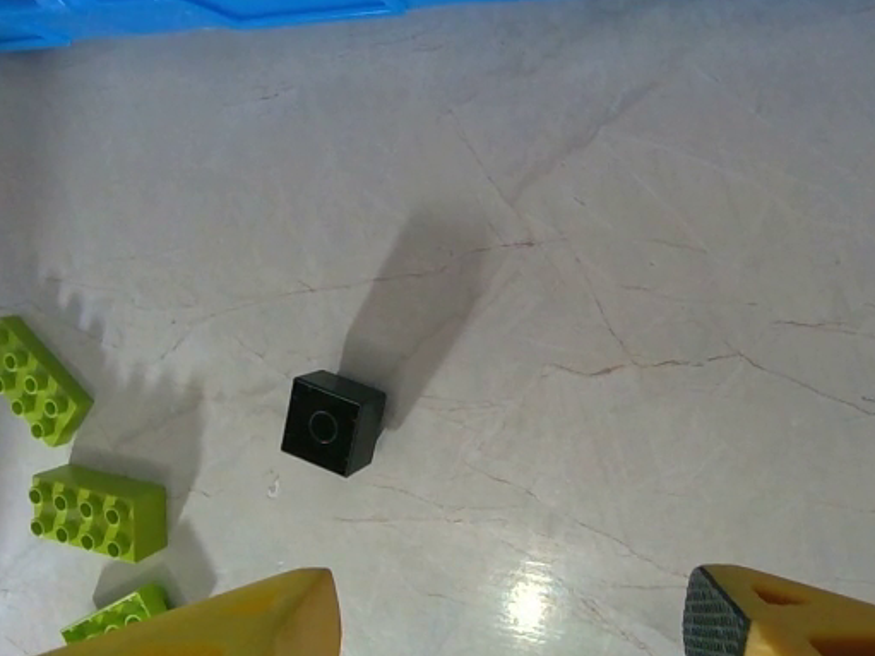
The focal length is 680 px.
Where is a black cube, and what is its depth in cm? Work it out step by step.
Pixel: (333, 417)
Opposite edges: (288, 408), (378, 438)
Apparent size = sqrt((378 - 288)^2 + (438 - 408)^2) = 95 px
Physical size: about 3.7 cm
Depth = focal length * physical size / apparent size = 680 * 3.7 / 95 = 26.5 cm
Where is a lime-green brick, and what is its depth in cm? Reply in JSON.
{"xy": [142, 603], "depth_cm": 32.0}
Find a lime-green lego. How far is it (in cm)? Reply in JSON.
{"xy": [43, 394], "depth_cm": 32.6}
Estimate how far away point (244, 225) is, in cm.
28.6
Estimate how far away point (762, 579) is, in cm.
8.4
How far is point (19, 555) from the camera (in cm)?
36.3
